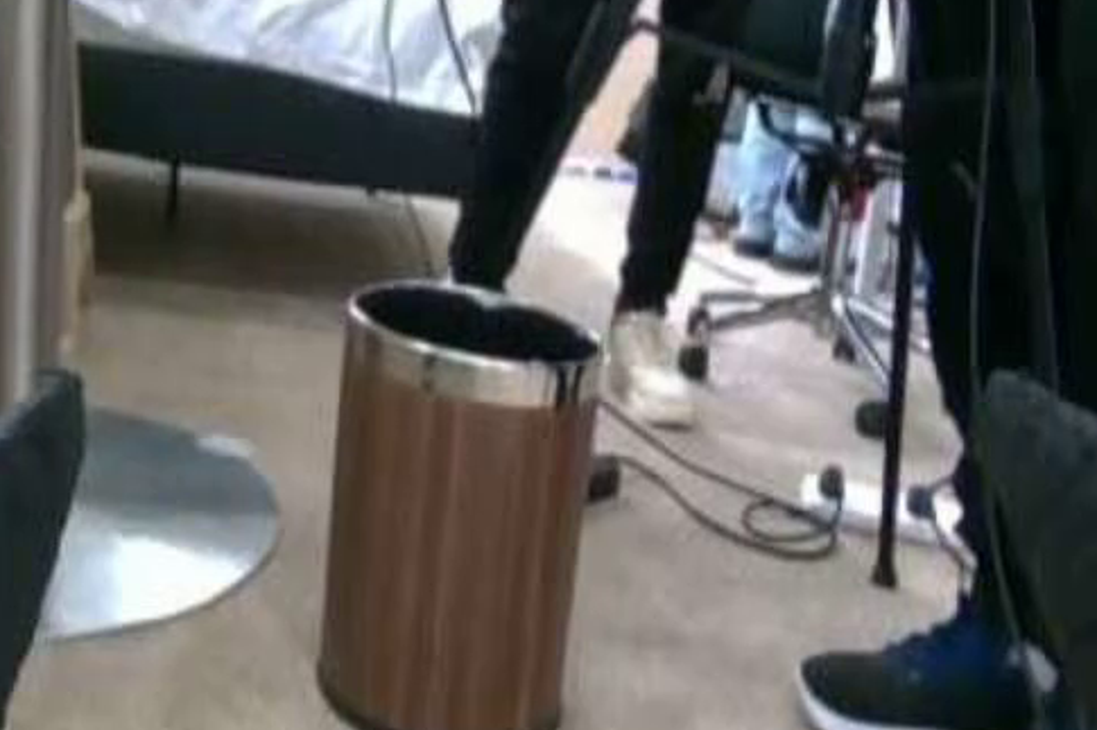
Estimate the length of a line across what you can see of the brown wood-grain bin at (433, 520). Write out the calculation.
Actual size ≈ 21.6 cm
Endpoints: (332, 511), (578, 535)
Apparent size = √((578 − 332)² + (535 − 511)²) = 247 px
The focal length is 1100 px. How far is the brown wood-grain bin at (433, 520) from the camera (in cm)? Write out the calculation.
Distance = focal length × actual size / apparent size = 1100 × 21.6 / 247 = 96.2 cm
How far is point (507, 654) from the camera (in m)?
0.949
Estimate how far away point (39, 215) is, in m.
1.195
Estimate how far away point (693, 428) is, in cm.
189.8
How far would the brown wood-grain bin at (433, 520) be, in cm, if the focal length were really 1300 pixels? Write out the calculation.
Distance = focal length × actual size / apparent size = 1300 × 21.6 / 247 = 113.7 cm
